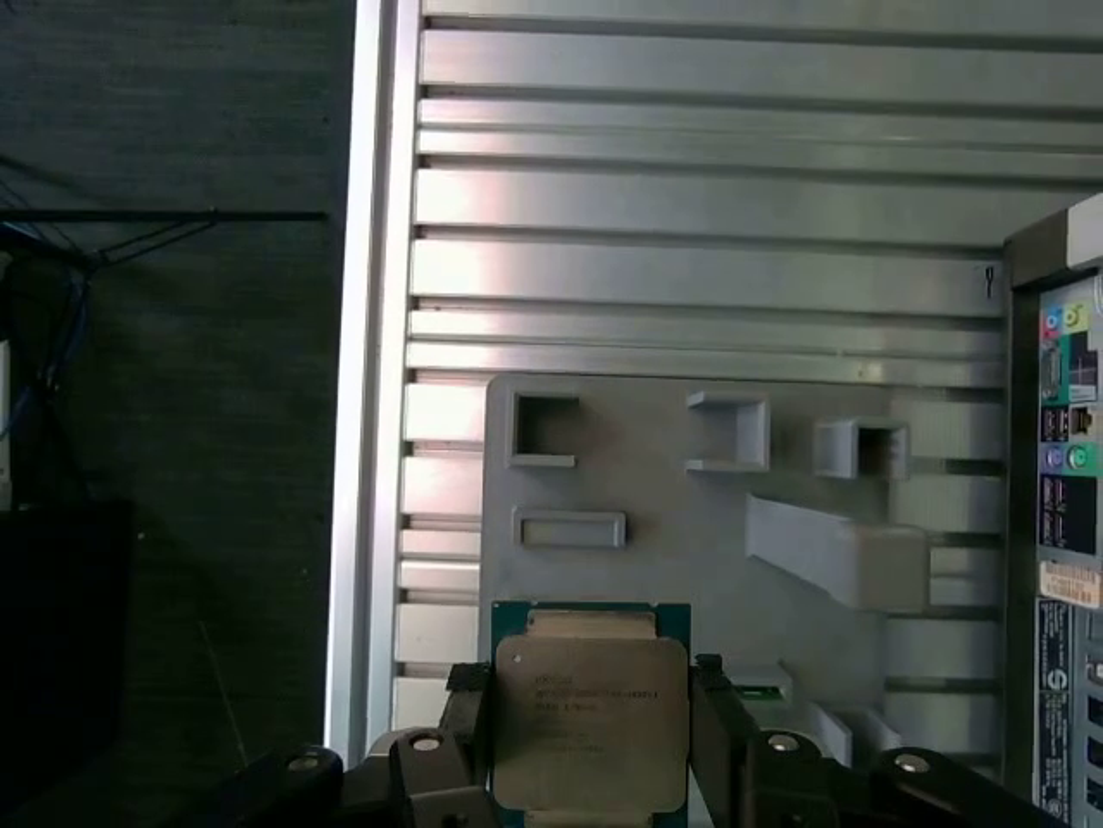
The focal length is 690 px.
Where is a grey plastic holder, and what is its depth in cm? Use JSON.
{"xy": [859, 447], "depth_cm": 35.7}
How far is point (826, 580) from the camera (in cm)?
24.5
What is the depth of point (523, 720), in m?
0.150
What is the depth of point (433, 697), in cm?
36.7
